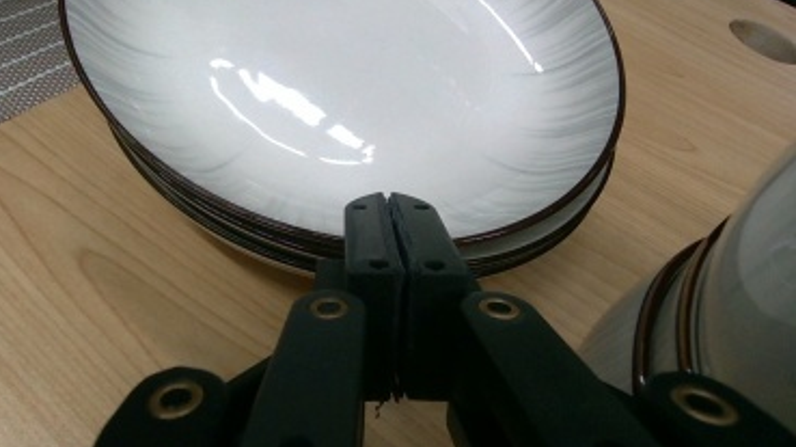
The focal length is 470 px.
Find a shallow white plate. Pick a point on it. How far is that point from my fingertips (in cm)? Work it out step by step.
Where the fingertips would meet: at (375, 240), depth ≈ 11.2 cm
Shallow white plate: at (324, 78), depth ≈ 18.9 cm
Forward = object depth − fingertip depth = 18.9 − 11.2 = 7.7 cm
Right of the fingertips ≈ -1.4 cm
Down from the fingertips ≈ -6.1 cm
Straight-line distance = √(forward² + right² + down²) = √(7.7² + (-1.4)² + (-6.1)²) = 9.9 cm
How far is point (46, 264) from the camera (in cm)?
13.7
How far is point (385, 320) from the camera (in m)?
0.080
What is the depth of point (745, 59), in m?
0.295
